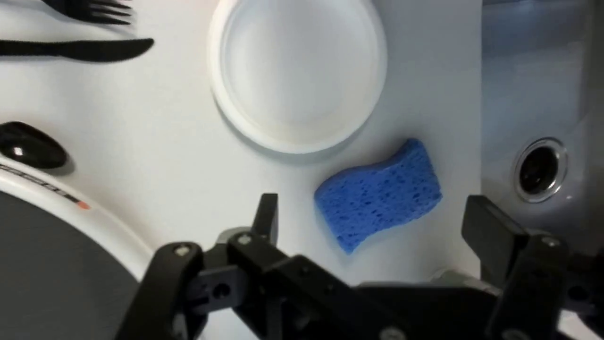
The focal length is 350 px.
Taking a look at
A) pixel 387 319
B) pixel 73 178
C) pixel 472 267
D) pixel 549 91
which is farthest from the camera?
pixel 549 91

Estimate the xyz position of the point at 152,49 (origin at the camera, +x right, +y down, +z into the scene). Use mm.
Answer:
(-116, -93, 265)

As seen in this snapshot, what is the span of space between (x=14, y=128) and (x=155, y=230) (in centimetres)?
12.3

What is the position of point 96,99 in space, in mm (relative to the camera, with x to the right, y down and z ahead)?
(-157, -54, 263)

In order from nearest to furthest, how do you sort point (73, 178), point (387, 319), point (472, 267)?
point (387, 319) < point (73, 178) < point (472, 267)

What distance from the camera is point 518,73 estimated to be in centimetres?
56.3

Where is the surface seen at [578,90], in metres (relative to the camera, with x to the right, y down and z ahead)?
(0.478, -0.140, 0.604)

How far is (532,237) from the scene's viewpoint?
4.72 inches

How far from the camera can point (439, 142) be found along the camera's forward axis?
0.348m

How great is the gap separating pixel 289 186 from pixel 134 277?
148 mm

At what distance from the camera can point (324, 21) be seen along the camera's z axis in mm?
291

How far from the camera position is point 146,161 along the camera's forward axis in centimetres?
28.2

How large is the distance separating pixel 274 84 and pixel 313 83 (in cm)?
3.4

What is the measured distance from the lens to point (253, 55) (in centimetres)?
28.4

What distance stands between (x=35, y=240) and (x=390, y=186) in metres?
0.289

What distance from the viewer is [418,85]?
1.075 feet

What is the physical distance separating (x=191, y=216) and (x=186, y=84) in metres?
0.111

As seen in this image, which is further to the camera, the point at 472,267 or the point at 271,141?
the point at 472,267

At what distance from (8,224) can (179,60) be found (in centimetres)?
17.1

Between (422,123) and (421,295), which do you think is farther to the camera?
(422,123)

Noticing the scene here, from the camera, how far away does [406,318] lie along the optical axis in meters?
0.082

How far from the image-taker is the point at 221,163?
298 mm

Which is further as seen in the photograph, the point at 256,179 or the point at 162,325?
the point at 256,179
